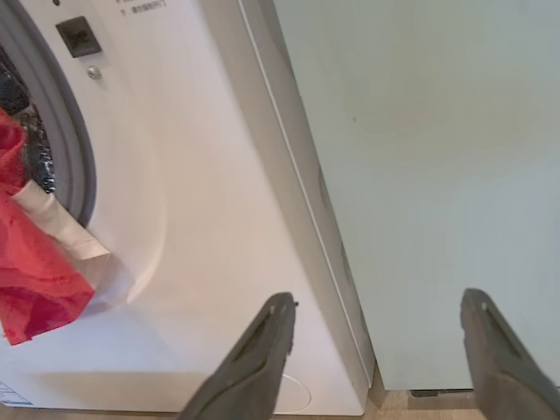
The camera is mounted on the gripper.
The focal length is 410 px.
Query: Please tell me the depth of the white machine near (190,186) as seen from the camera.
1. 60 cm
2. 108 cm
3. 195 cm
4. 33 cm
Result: 4. 33 cm
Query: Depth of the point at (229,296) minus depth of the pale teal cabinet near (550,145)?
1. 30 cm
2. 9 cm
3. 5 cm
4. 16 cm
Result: 4. 16 cm
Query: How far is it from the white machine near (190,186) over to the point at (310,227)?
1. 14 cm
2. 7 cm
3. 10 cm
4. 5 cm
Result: 3. 10 cm
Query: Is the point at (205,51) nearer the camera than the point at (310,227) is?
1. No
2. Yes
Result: 2. Yes
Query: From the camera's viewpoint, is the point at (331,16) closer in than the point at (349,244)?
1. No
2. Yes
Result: 2. Yes
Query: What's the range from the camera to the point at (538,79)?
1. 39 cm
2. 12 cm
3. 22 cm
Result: 3. 22 cm
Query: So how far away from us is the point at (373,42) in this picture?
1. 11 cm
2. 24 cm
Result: 2. 24 cm
